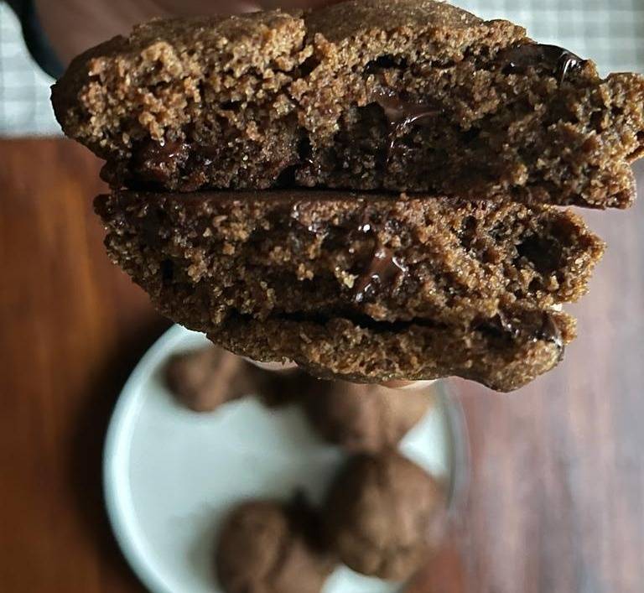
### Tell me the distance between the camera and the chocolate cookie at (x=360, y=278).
Approx. 18.2 cm

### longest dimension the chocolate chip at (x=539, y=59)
Approx. 1.4 cm

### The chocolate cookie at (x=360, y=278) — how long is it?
Approx. 7.3 cm

